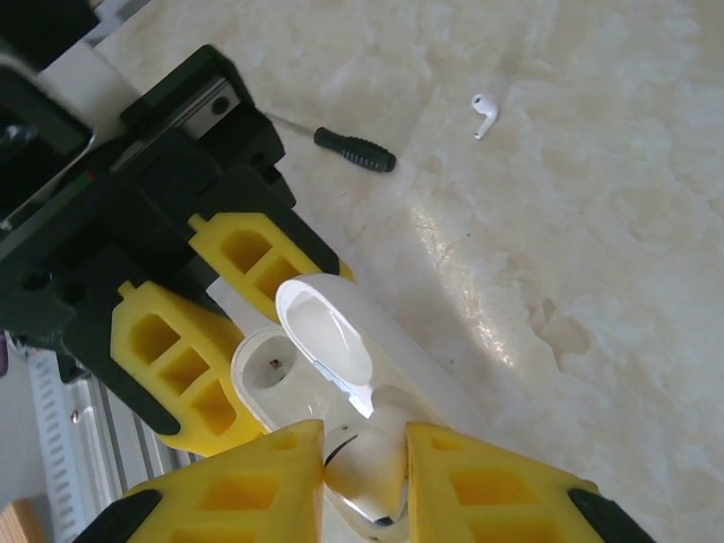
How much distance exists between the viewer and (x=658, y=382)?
25.6 centimetres

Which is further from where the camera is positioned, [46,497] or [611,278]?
[46,497]

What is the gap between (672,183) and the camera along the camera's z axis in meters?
0.274

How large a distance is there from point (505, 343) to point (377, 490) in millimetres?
221

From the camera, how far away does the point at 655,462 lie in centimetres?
24.9

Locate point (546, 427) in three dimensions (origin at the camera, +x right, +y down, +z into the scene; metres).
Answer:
(0.113, 0.093, 0.272)

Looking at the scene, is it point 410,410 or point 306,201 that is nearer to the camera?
point 410,410

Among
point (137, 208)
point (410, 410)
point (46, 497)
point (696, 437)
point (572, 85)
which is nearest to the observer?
point (410, 410)

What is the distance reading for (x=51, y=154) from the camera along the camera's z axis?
8.5 cm

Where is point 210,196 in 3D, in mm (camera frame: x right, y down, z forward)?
(-39, -21, 114)

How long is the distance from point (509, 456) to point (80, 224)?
11.2cm

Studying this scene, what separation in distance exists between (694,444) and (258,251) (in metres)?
0.265

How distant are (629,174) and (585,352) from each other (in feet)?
0.388

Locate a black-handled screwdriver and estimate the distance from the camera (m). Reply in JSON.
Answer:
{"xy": [353, 148], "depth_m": 0.344}

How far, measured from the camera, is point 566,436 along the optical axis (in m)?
0.267

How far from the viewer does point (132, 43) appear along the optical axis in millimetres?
492

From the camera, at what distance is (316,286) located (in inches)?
3.77

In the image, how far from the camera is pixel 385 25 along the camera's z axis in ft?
1.235
